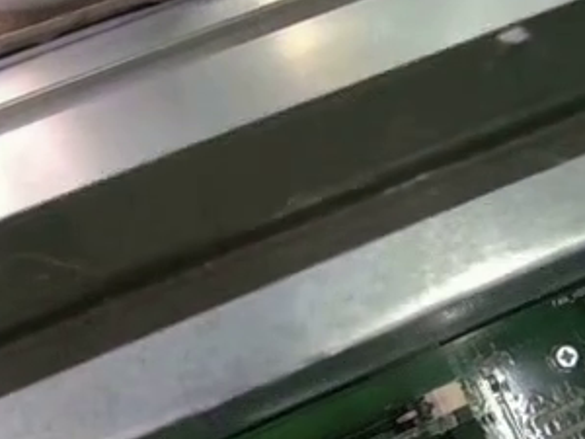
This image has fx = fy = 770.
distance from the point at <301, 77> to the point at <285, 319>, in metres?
Approximately 0.206 m
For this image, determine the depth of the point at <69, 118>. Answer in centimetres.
Approximately 24.8 cm
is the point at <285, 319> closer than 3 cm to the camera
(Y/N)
N
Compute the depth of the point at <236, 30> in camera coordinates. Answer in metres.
Approximately 0.262 m
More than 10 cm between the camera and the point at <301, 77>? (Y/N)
Y
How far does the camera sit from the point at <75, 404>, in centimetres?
Approximately 5.3 cm
